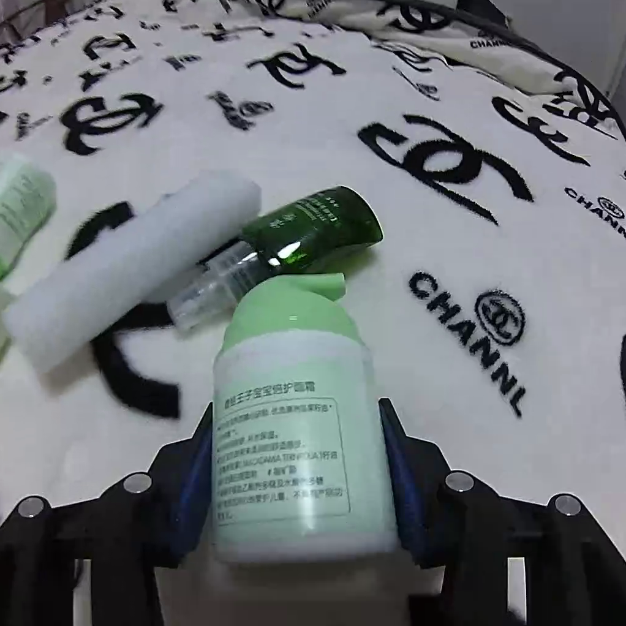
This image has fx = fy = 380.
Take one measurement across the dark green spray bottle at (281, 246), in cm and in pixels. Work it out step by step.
Actual span ≈ 8.6 cm
Opposite edges: (171, 297), (369, 207)
Apparent span = √((369 - 171)² + (297 - 207)²) = 217 px
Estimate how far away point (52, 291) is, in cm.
11.8
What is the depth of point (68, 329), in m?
0.120
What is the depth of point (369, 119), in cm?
24.4
